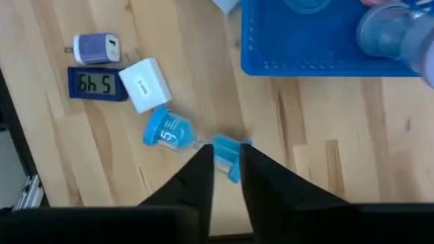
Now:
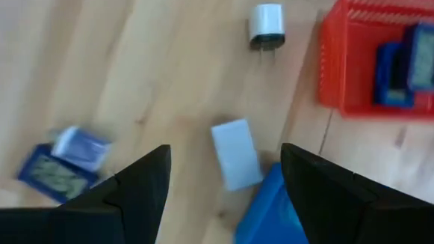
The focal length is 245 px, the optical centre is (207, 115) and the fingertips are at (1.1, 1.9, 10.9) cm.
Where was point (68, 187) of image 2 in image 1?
[106, 86]
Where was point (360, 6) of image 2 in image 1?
out of view
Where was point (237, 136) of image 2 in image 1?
out of view
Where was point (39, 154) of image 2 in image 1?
[74, 72]
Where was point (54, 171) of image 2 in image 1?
[90, 79]
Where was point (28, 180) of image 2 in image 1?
[81, 96]
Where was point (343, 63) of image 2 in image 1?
out of view
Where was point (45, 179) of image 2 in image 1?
[90, 88]
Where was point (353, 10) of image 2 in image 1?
out of view
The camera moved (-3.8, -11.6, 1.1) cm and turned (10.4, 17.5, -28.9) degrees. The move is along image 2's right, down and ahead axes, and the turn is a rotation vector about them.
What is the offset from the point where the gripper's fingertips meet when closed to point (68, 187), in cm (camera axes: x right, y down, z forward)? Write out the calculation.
Match in image 1: (106, 86)
Lens distortion: small
Corrected for the turn = (106, 86) rotated by (-10.4, -17.5, 28.9) degrees = (32, 55)
Shift in y = 55 - 187 = -132 px
Pixels from centre = 55 - 115 = -60 px
Depth = (focal length * move down - pixels from centre * move ahead) / shift = (245 * (-11.6) - (-60) * 1.1) / (-132) = (-2842 - (-66)) / (-132) = -2776 / (-132) = 21.0 cm
Right of the camera ≈ -12.1 cm
Down from the camera ≈ 6.3 cm
From the fingertips = (right, down, depth) - fingertips = (-12.1, 6.3, 21.0) - (1.1, 1.9, 10.9) = (-13.2, 4.4, 10.1) cm
Between the fingers? no
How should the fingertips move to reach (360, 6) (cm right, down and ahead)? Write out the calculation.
Match in image 1: out of view, so can't triangulate
Estimated depth ≈ 21.9 cm
Right of the camera ≈ 13.9 cm
Down from the camera ≈ -9.9 cm
From the fingertips = (right, down, depth) - fingertips = (13.9, -9.9, 21.9) - (1.1, 1.9, 10.9) = (12.8, -11.8, 11.0) cm
Between the fingers? no
